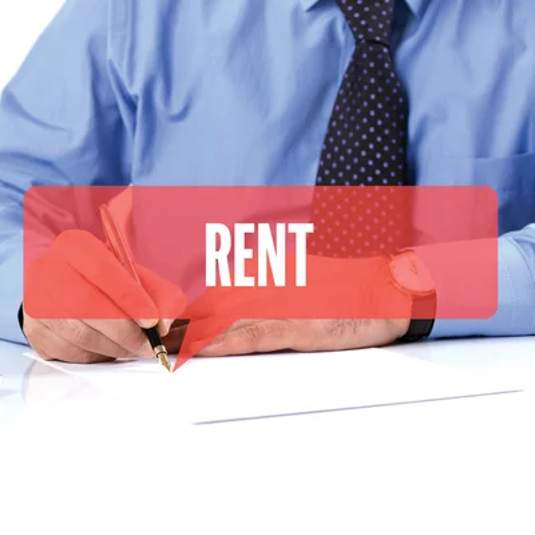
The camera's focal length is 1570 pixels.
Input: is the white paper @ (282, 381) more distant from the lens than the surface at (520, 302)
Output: No
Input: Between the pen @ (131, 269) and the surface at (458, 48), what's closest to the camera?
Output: pen @ (131, 269)
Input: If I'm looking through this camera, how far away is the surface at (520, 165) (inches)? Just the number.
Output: 51.4
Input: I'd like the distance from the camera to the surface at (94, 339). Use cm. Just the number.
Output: 101.5
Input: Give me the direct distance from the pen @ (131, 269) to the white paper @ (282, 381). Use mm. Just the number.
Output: 136
